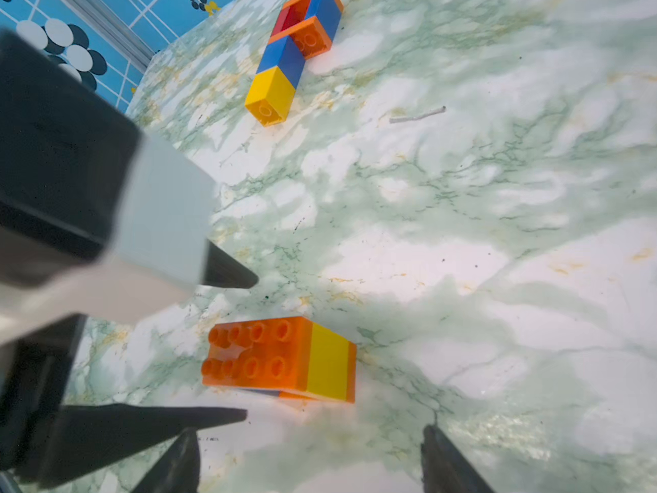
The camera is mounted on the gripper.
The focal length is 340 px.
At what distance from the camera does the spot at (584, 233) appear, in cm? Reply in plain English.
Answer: From the lens, the spot at (584, 233) is about 17.5 cm away.
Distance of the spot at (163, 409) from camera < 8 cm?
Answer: nope
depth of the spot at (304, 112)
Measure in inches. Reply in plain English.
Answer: From where the picture was taken, the spot at (304, 112) is about 13.2 in away.
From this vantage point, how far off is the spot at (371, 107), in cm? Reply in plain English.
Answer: Seen from the camera, the spot at (371, 107) lies at a depth of 28.9 cm.
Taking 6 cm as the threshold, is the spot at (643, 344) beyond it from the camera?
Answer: yep
